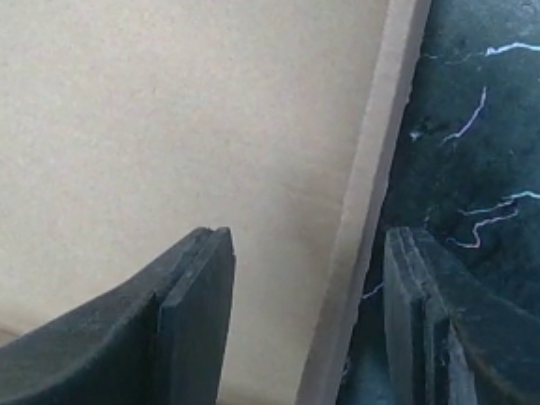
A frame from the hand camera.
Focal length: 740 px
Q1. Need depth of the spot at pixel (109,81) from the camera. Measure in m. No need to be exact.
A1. 0.19m.

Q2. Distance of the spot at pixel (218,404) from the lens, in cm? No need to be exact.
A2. 20cm.

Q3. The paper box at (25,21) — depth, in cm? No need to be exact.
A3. 20cm.

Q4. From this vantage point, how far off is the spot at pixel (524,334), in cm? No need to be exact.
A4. 9cm.

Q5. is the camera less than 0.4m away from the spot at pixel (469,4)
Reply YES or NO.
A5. YES.

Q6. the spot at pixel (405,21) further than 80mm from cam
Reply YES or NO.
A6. YES.

